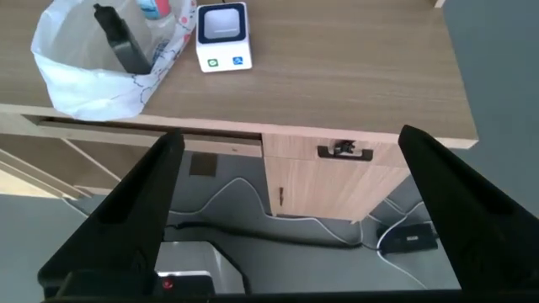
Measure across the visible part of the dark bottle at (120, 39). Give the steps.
Physical size ≈ 4.2 cm
Edges: (110, 46), (132, 33)
Apparent size = √((132 − 110)² + (46 − 33)²) = 26 px
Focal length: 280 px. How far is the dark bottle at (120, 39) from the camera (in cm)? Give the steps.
Depth = focal length × physical size / apparent size = 280 × 4.2 / 26 = 45.2 cm
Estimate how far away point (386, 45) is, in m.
0.560
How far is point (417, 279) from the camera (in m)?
1.032
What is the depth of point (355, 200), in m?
0.779
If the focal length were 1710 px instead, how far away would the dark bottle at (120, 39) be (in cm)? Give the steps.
Depth = focal length × physical size / apparent size = 1710 × 4.2 / 26 = 276.2 cm
